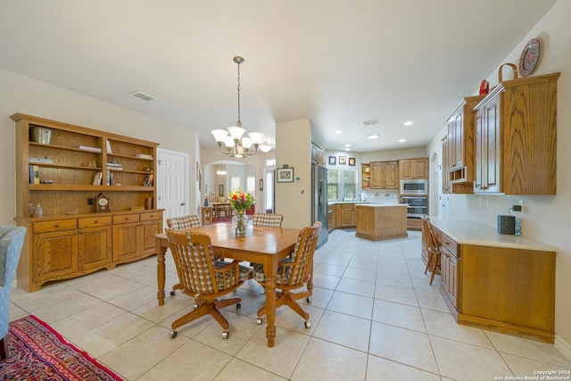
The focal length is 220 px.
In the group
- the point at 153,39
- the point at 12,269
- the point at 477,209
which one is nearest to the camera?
the point at 12,269

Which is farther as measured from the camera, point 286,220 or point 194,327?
point 286,220

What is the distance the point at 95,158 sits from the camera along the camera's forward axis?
12.0ft

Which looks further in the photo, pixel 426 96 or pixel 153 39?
pixel 426 96

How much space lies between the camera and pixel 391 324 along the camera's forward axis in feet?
6.79

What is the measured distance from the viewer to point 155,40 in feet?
7.21

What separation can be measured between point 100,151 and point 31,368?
2.99 meters

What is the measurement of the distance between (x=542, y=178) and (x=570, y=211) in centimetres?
30

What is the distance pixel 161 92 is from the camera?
339 cm

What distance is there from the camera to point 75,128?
319cm

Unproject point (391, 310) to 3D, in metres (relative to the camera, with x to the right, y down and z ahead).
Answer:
(1.13, 1.28, 2.32)

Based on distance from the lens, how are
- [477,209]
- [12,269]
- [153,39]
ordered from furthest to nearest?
[477,209]
[153,39]
[12,269]

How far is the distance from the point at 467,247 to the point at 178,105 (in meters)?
4.59

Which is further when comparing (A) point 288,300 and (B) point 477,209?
(B) point 477,209

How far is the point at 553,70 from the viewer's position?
1.79 m

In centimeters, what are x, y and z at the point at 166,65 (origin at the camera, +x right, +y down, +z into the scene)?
(-145, -152, 264)

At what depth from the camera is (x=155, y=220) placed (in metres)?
4.13

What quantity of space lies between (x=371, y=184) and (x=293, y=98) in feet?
17.3

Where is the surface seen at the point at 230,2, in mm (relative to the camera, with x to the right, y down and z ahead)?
(-440, -1510, 1739)

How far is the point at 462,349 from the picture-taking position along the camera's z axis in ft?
5.69

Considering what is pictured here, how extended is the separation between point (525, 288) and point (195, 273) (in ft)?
9.14

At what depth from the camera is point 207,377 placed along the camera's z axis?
1.48 meters

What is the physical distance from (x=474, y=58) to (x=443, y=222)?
209 centimetres
